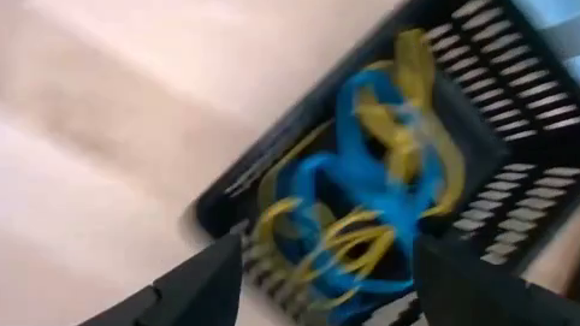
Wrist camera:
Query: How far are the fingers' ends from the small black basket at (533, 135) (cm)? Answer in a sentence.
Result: The small black basket is located 14 cm from the end effector's fingertips.
